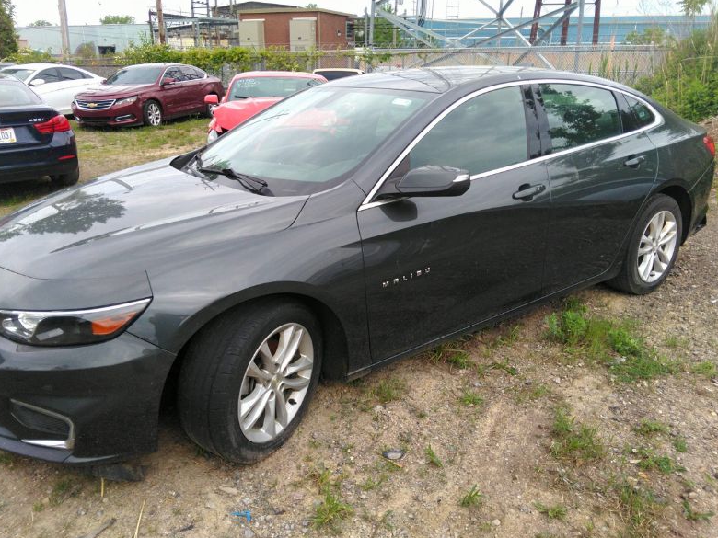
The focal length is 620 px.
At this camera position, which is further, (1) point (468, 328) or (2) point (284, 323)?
(1) point (468, 328)

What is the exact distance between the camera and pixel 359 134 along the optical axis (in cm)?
322

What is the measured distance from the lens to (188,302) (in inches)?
90.8

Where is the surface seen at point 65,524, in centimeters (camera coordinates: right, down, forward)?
(-113, 98, 236)

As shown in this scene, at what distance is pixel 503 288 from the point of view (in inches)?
136

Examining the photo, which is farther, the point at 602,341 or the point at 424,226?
the point at 602,341

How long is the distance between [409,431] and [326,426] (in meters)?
0.40

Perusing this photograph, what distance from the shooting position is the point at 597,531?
7.95 feet

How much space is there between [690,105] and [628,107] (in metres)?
5.98

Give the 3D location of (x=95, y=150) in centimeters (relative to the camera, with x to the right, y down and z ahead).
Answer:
(-468, -211, 1092)

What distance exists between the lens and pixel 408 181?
286 cm

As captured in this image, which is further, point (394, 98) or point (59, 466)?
point (394, 98)

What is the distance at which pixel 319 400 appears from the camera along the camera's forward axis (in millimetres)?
3192

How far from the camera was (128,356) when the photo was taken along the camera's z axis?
222 cm

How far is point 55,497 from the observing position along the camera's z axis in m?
2.49

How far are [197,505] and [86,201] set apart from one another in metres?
1.59

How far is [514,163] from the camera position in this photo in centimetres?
344

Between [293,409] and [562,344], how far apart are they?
1.87 meters

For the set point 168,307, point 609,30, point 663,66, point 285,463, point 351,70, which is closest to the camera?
point 168,307

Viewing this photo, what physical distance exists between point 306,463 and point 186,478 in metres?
0.52

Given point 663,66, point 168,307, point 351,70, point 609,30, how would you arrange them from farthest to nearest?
point 609,30
point 351,70
point 663,66
point 168,307

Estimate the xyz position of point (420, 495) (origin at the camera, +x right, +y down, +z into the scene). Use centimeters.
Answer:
(25, 94, 258)

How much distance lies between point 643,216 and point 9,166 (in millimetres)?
6213
